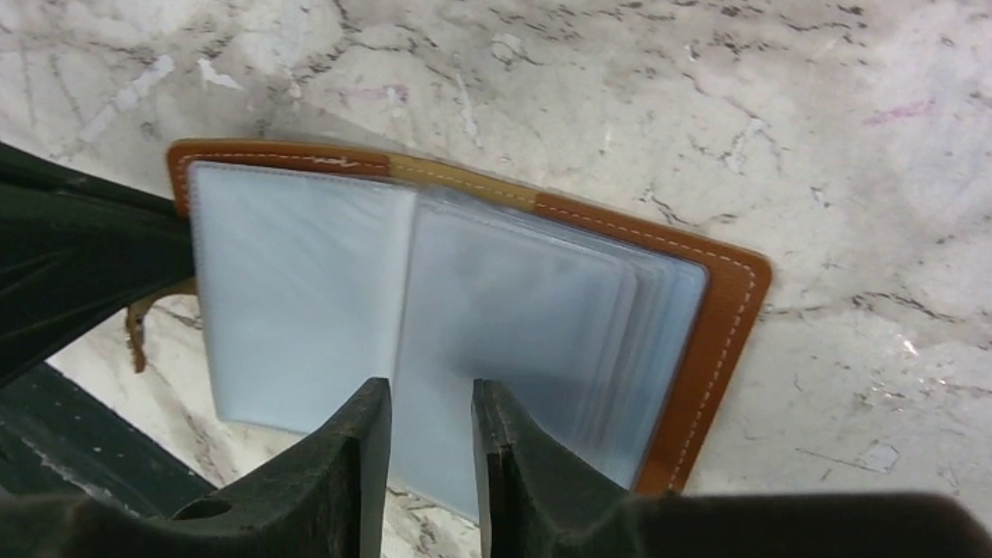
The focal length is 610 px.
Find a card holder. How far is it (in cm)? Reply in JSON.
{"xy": [648, 271], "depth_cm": 14.0}
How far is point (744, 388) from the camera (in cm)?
15.0
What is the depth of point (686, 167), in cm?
13.7
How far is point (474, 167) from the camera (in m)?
0.161
